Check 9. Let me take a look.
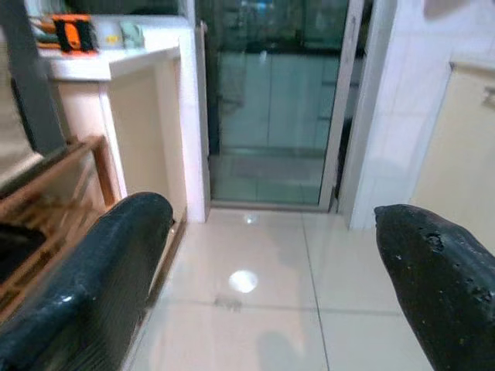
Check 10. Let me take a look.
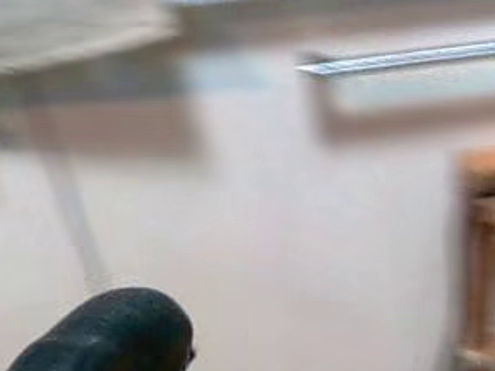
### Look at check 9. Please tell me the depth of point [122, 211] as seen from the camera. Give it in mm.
Depth: 80 millimeters.

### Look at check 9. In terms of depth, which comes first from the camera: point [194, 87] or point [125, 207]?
I'd say point [125, 207].

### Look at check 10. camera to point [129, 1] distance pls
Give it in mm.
Somewhere near 458 millimeters.

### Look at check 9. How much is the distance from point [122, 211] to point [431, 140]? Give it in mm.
It comes to 1334 millimeters.

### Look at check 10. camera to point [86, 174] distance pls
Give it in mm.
That's 533 millimeters.

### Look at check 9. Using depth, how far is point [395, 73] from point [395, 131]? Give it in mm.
~215 millimeters

